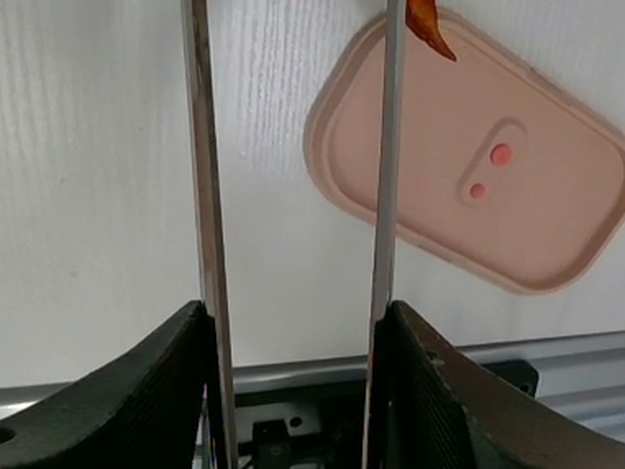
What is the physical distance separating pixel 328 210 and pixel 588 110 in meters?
0.143

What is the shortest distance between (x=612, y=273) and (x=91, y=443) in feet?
1.217

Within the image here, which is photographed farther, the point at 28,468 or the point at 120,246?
the point at 120,246

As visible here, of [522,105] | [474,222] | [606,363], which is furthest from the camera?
[606,363]

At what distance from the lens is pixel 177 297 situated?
309 mm

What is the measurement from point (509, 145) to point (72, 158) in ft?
0.674

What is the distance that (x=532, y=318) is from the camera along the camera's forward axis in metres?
0.378

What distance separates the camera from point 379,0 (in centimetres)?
27.5

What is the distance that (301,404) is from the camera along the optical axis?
34.8 centimetres

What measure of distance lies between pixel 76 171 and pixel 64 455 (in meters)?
0.226

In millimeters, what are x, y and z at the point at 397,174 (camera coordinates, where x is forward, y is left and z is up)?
(309, -41, 29)

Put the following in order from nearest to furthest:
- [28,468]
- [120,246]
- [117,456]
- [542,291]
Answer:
1. [28,468]
2. [117,456]
3. [120,246]
4. [542,291]

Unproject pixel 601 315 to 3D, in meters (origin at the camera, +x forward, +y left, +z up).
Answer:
(0.393, -0.176, -0.050)

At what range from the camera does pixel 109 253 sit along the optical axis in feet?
0.953

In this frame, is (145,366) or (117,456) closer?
(117,456)

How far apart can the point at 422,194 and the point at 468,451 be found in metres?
0.250

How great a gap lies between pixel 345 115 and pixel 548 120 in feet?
0.356

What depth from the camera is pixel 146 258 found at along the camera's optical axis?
0.973 feet

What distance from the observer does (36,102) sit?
0.837 feet

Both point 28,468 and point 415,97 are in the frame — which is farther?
point 415,97

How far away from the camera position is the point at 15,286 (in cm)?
28.5

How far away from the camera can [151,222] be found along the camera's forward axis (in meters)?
0.290

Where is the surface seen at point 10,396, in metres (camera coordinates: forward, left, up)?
(0.307, 0.144, -0.077)
